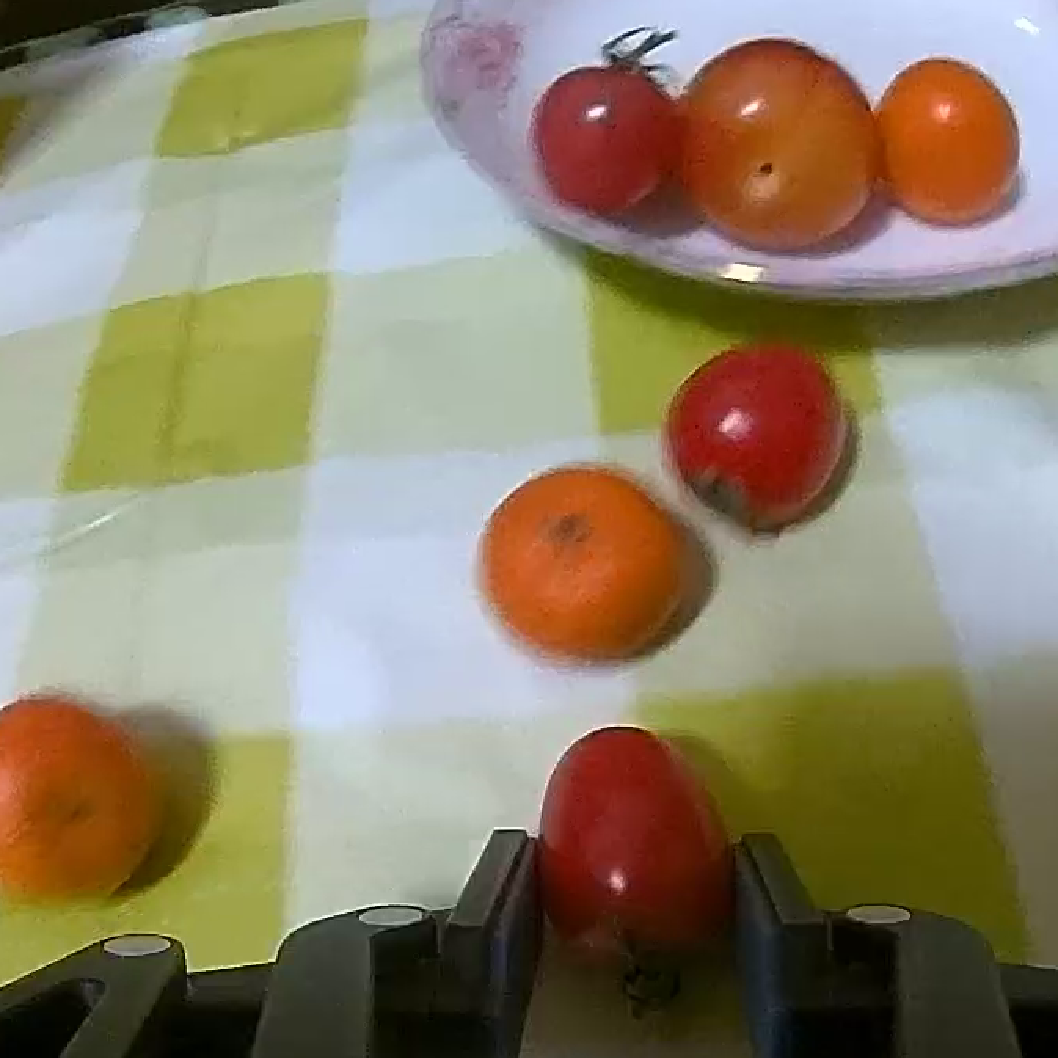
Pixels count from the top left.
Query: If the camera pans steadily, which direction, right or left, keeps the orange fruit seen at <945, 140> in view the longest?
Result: Right
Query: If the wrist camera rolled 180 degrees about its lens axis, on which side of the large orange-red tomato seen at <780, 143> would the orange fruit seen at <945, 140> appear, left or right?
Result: Left
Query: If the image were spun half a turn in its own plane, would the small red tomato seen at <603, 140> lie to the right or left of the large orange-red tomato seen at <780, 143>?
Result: Right
